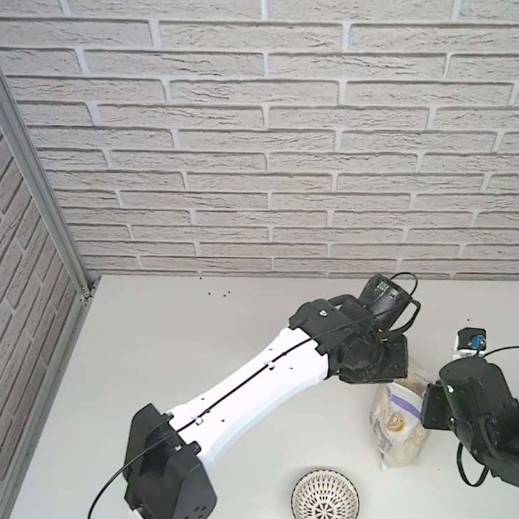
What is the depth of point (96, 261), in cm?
121.5
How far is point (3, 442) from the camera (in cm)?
94.1
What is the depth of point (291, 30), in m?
0.821
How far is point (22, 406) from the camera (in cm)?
100.2
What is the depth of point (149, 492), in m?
0.522
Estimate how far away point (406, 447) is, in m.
0.833
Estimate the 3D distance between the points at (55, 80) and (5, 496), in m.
0.765
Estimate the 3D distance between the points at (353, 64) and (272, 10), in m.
0.160
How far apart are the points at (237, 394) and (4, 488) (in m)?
0.689
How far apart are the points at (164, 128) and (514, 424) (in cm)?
79.8
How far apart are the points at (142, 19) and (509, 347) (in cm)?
76.1
